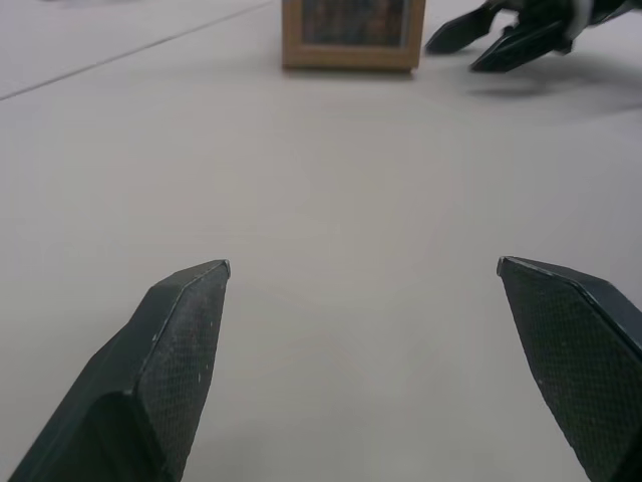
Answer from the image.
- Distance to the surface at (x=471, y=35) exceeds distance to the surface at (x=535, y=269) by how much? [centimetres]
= 25.5
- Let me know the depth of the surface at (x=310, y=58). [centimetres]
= 30.5
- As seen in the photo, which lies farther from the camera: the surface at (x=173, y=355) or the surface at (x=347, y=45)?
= surface at (x=347, y=45)
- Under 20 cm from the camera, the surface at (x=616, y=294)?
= Yes
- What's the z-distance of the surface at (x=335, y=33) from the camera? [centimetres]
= 30.3
